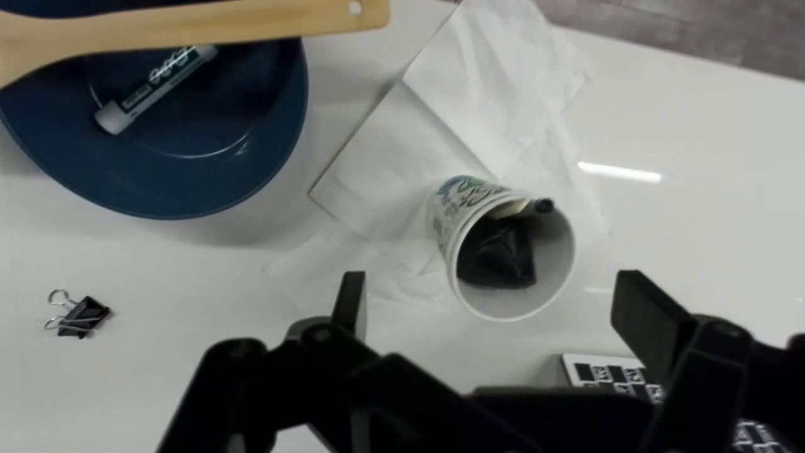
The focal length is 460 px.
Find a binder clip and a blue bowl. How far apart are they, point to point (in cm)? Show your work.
Binder clip: pixel (88, 312), depth ≈ 37.3 cm
Blue bowl: pixel (202, 150), depth ≈ 34.9 cm
Offset in the image plane ≈ 16.4 cm
Depth offset = 37.3 - 34.9 = 2.4 cm
Straight-line distance = √(offset in the image plane² + depth offset²) = √(16.4² + 2.4²) = 16.6 cm
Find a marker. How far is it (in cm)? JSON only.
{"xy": [116, 115], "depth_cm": 31.4}
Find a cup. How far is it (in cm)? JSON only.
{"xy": [465, 197], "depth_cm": 33.0}
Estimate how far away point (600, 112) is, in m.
0.413
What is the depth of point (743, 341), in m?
0.111
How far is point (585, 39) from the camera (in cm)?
38.7
